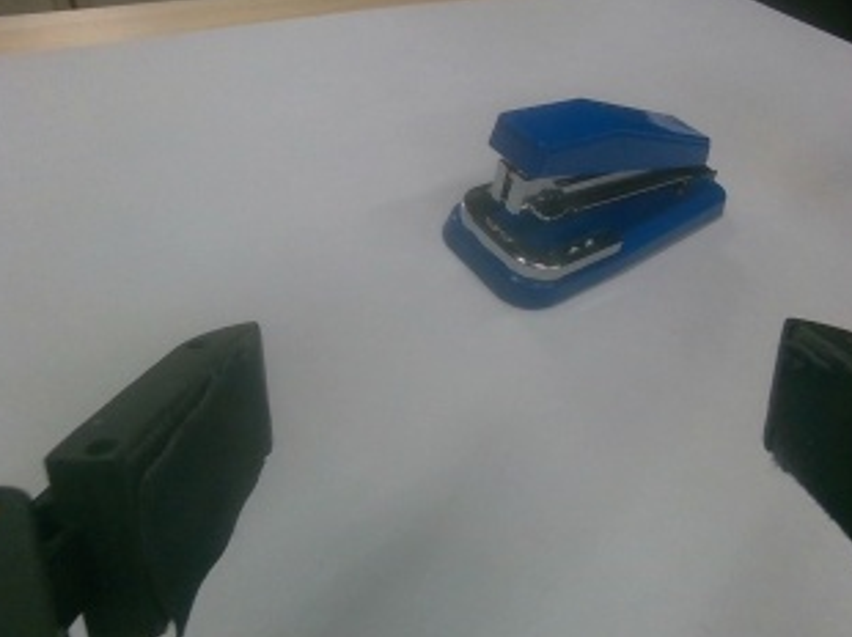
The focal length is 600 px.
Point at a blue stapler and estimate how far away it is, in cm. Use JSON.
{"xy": [603, 188], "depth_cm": 23.5}
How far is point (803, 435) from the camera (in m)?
0.084
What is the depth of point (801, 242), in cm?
27.6
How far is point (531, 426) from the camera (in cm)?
18.4
